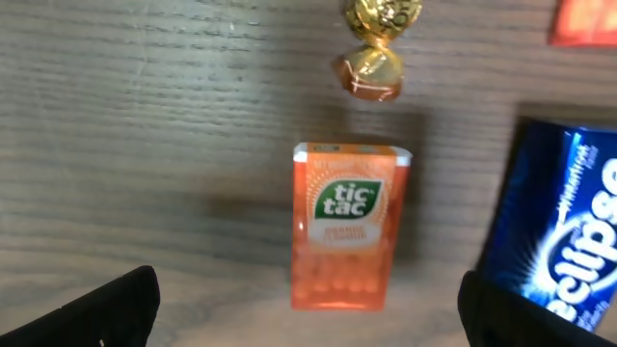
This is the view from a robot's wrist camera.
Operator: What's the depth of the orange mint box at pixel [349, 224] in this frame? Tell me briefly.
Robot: Approximately 104 millimetres.
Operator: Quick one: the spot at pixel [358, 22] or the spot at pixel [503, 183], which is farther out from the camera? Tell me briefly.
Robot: The spot at pixel [503, 183] is farther.
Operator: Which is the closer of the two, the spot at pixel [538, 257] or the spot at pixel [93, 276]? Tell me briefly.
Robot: The spot at pixel [538, 257] is in front.
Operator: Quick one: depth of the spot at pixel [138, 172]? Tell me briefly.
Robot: 115 millimetres or so.
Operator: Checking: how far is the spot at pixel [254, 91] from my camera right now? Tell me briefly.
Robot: The camera is 106 millimetres from the spot at pixel [254, 91].
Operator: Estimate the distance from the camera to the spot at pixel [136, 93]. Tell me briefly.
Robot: Depth: 106 millimetres.
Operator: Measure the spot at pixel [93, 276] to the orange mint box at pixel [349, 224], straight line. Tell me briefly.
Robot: About 108 millimetres, straight-line.
